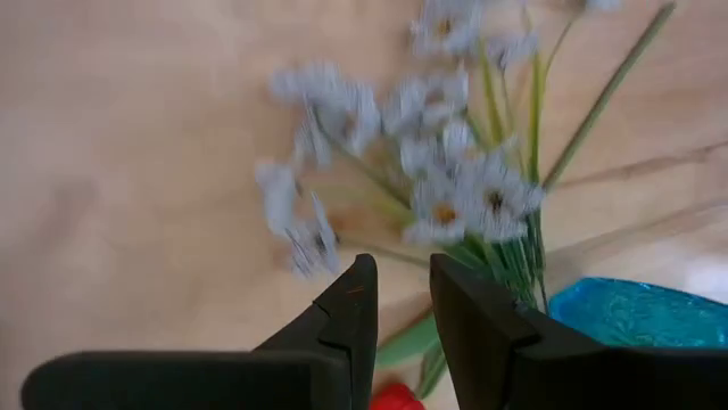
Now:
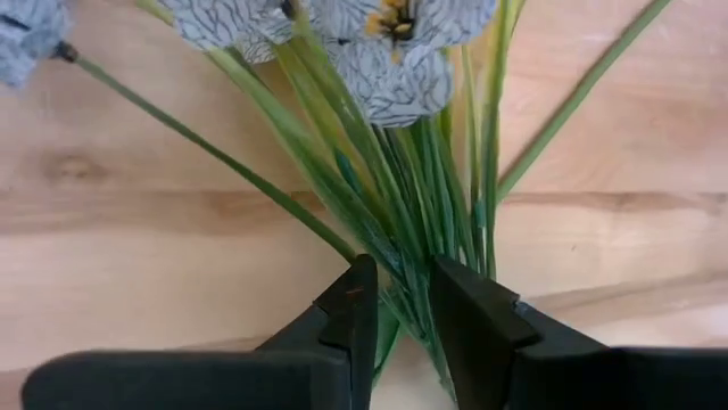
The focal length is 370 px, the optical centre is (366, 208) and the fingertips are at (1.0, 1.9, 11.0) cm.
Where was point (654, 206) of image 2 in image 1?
[654, 169]
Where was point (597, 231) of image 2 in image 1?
[613, 195]
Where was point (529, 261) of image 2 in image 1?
[568, 223]
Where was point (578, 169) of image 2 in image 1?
[597, 157]
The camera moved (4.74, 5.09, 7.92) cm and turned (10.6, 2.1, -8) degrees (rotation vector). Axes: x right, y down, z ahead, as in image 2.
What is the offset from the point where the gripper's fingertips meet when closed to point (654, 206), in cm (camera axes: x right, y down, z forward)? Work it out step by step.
In image 1: (654, 169)
Lens distortion: small
Corrected for the turn = (654, 169) rotated by (-10.6, -2.1, 8) degrees = (633, 276)
Shift in y = 276 - 206 = 70 px
Pixels from centre = 276 - 208 = 68 px
Depth = (focal length * move down - pixels from centre * move ahead) / shift = (370 * 5.09 - 68 * 7.92) / 70 = (1883.3 - 538.56) / 70 = 1344.74 / 70 = 19.2 cm
Right of the camera: about 15.2 cm
Down from the camera: about -0.1 cm
From the fingertips = (right, down, depth) - fingertips = (15.2, -0.1, 19.2) - (1.0, 1.9, 11.0) = (14.2, -2.0, 8.2) cm
If I closed now, would that point be between the fingertips? no
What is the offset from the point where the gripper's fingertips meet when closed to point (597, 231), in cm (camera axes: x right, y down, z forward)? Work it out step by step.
In image 1: (613, 195)
Lens distortion: small
Corrected for the turn = (613, 195) rotated by (-10.6, -2.1, 8) degrees = (593, 297)
Shift in y = 297 - 231 = 66 px
Pixels from centre = 297 - 208 = 89 px
Depth = (focal length * move down - pixels from centre * move ahead) / shift = (370 * 5.09 - 89 * 7.92) / 66 = (1883.3 - 704.88) / 66 = 1178.42 / 66 = 17.9 cm
Right of the camera = (x - centre x) * depth / focal length = (597 - 366) * 17.9 / 370 = 11.2 cm
Down from the camera = (y - centre y) * depth / focal length = (231 - 208) * 17.9 / 370 = 1.1 cm
From the fingertips = (right, down, depth) - fingertips = (11.2, 1.1, 17.9) - (1.0, 1.9, 11.0) = (10.2, -0.8, 6.9) cm
If I closed now, would that point be between the fingertips? no
